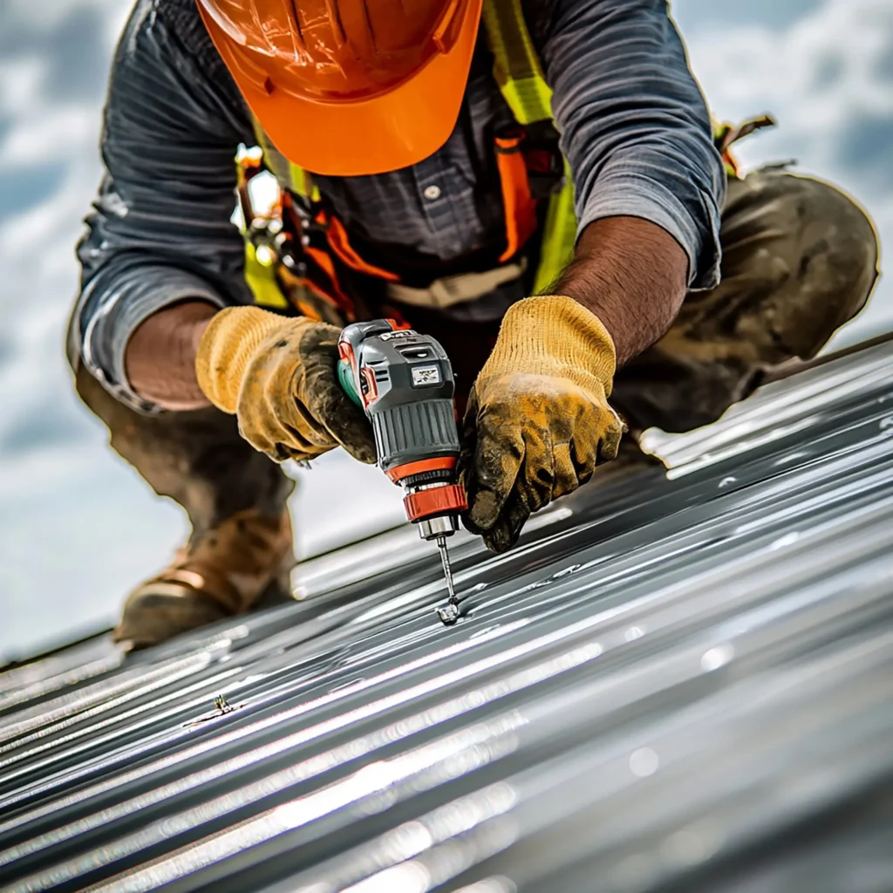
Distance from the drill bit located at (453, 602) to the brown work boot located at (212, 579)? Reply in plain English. The drill bit located at (453, 602) lies at a distance from the brown work boot located at (212, 579) of about 2.4 feet.
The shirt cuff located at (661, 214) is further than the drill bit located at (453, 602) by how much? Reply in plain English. From the camera, the shirt cuff located at (661, 214) is more distant than the drill bit located at (453, 602) by 0.7 feet.
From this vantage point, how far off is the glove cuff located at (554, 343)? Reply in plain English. From where the picture was taken, the glove cuff located at (554, 343) is about 3.8 feet away.
